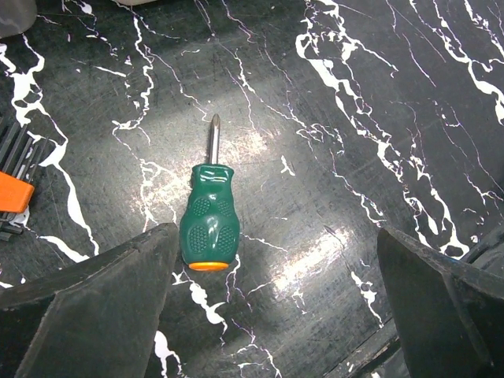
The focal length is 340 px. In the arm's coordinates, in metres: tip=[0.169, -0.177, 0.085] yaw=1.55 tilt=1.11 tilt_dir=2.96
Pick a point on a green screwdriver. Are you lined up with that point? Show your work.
Green screwdriver: at (209, 226)
Going straight down, the gripper lands at: (240, 242)
Error right in the picture ≈ -0.023 m
Error up in the picture ≈ 0.006 m
Picture right, in the arm's axes = (cos(yaw), sin(yaw)) = (cos(1.55), sin(1.55)) = (0.021, 1.000)
Picture up, in the arm's axes = (-sin(yaw), cos(yaw)) = (-1.000, 0.021)
Move = error right × picture right + error up × picture up = -0.023 × (0.021, 1.000) + 0.006 × (-1.000, 0.021) = (-0.006, -0.023) m
Goal = tip + move = (0.169, -0.177) + (-0.006, -0.023) = (0.163, -0.200) m
Length of the move = √((-0.006)² + (-0.023)²) = 0.024 m
Lined up (within 0.02 m)? 0.024 ≥ 0.02, so no
